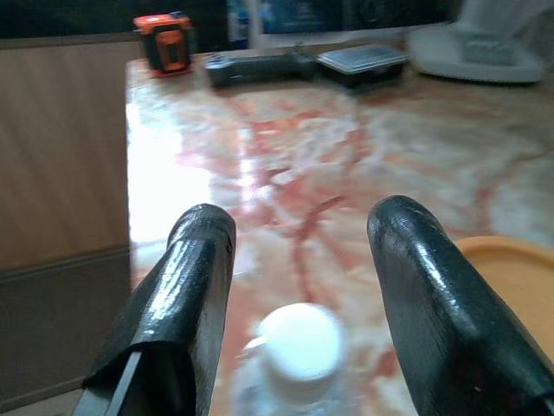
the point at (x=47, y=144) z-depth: 94.1 cm
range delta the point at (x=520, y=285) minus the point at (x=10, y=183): -72.5 cm
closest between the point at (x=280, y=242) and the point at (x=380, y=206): the point at (x=380, y=206)
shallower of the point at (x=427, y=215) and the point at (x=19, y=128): the point at (x=427, y=215)
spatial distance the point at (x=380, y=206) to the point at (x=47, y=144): 108.1 cm
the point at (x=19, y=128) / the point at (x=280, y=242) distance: 91.6 cm
